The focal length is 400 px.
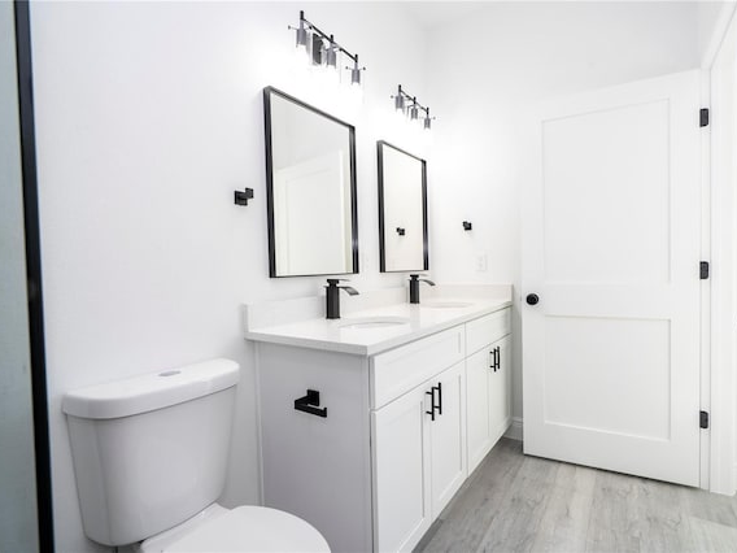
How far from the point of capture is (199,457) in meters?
1.08

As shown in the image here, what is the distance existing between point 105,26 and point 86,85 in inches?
7.0

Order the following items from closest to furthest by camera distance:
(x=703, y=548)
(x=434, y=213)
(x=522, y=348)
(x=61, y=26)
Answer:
1. (x=61, y=26)
2. (x=703, y=548)
3. (x=522, y=348)
4. (x=434, y=213)

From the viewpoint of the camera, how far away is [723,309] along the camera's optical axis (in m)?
1.77

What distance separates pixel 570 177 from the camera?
208 centimetres

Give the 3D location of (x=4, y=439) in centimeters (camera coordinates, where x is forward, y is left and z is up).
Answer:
(80, 71, -32)

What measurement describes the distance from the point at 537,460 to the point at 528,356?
1.85 ft

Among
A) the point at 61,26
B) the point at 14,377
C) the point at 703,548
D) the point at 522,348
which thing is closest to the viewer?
the point at 14,377

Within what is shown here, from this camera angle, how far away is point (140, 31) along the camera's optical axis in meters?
1.15

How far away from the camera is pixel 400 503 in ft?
4.25

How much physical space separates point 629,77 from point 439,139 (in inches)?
43.9

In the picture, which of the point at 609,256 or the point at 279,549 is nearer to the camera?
the point at 279,549

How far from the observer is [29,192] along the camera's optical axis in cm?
80

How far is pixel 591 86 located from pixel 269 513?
2.58 metres

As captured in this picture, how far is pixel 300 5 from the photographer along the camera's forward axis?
1.70 meters

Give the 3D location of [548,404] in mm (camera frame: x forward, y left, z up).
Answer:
(2177, -992, -705)

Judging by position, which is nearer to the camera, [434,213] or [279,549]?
[279,549]

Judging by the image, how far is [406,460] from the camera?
4.38 feet

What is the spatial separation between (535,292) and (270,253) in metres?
1.46

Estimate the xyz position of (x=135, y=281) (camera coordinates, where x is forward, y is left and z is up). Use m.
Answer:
(1.13, 0.65, -0.01)

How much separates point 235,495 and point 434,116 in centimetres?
248

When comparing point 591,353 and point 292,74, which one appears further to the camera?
point 591,353

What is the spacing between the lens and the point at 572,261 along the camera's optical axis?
2090 millimetres
